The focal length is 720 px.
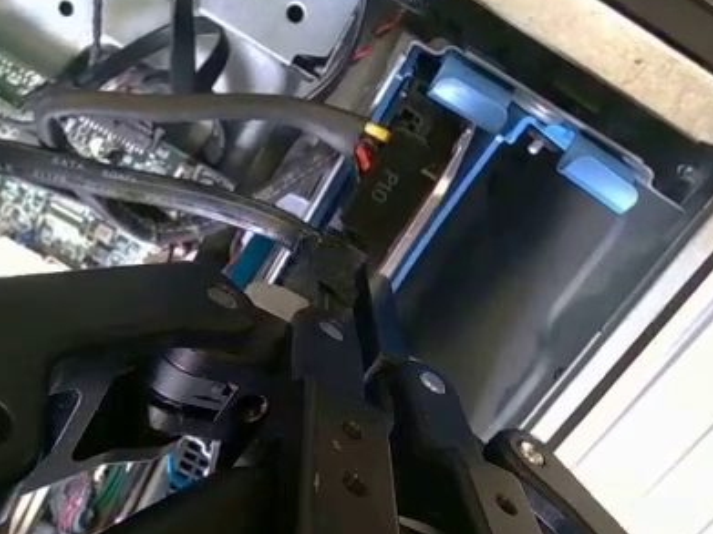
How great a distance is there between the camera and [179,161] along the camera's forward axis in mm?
296

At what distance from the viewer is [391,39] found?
201 millimetres

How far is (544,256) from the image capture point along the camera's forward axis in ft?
0.72

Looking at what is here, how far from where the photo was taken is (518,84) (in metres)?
0.15

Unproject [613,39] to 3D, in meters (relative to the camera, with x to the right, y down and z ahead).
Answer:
(0.045, -0.040, 0.133)

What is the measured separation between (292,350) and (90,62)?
205 millimetres

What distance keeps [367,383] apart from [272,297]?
0.88 inches

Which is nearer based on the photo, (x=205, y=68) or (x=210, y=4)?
(x=210, y=4)

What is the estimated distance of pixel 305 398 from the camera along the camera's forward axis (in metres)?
0.10

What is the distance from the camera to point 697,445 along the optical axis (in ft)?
1.17

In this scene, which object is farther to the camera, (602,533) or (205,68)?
(205,68)

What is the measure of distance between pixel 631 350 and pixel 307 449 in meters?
0.10

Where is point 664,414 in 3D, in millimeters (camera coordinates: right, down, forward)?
(148, 71, 351)

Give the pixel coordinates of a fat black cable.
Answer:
(186, 112)

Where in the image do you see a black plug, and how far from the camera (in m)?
(389, 157), 0.150 m

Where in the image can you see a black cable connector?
[318, 261]

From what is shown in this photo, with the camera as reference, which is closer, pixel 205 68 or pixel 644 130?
pixel 644 130

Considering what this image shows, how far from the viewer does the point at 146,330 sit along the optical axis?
94 mm

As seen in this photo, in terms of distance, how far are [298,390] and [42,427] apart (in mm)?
36

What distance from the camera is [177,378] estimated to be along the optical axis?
10.3 centimetres
